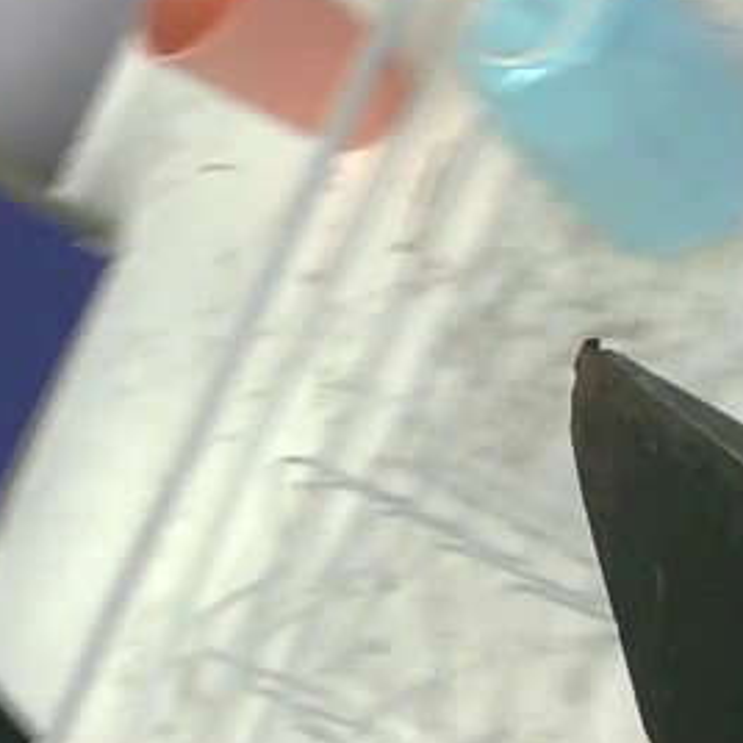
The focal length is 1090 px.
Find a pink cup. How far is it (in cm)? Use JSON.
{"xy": [239, 15], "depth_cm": 48.0}
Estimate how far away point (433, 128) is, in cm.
54.7
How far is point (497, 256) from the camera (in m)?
0.488
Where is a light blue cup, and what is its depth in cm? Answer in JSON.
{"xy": [616, 87], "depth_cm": 34.0}
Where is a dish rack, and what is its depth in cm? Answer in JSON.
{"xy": [375, 694], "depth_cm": 44.2}
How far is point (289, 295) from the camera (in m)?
0.572
